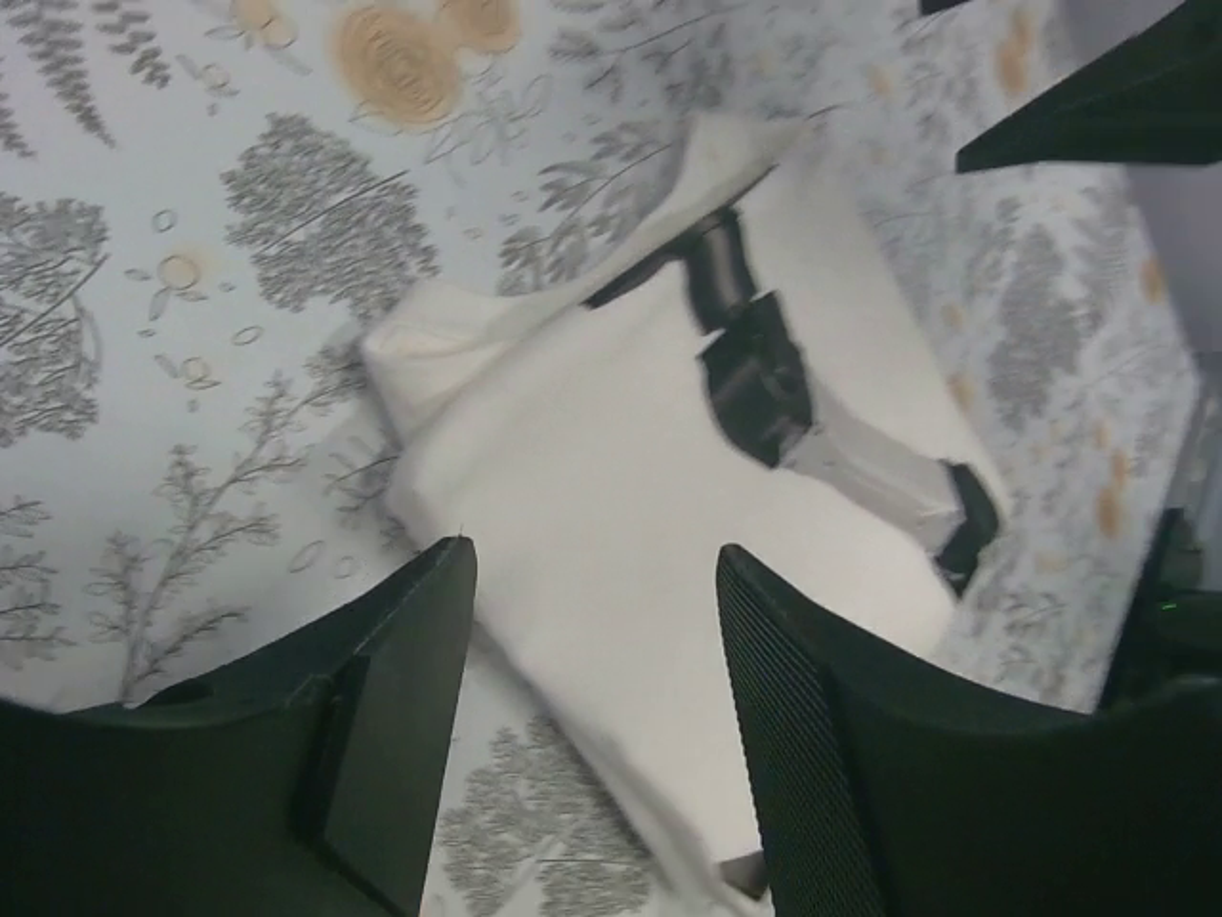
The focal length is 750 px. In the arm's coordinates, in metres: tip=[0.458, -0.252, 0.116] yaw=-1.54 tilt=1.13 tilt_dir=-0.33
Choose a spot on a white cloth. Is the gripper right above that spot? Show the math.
White cloth: pixel (575, 453)
Going straight down, the gripper lands at: (405, 557)
Offset right in the image: about 0.045 m
Offset up in the image: about 0.033 m
Image right, in the arm's axes = (cos(yaw), sin(yaw)) = (cos(-1.54), sin(-1.54)) = (0.031, -1.000)
Image up, in the arm's axes = (-sin(yaw), cos(yaw)) = (1.000, 0.031)
Move = offset right * image right + offset up * image up = 0.045 * (0.031, -1.000) + 0.033 * (1.000, 0.031) = (0.034, -0.044) m
Goal = tip + move = (0.458, -0.252) + (0.034, -0.044) = (0.492, -0.296) m
Length of the move = sqrt(0.034^2 + (-0.044)^2) = 0.056 m
Lined up (within 0.02 m)? 0.056 >= 0.02, so no
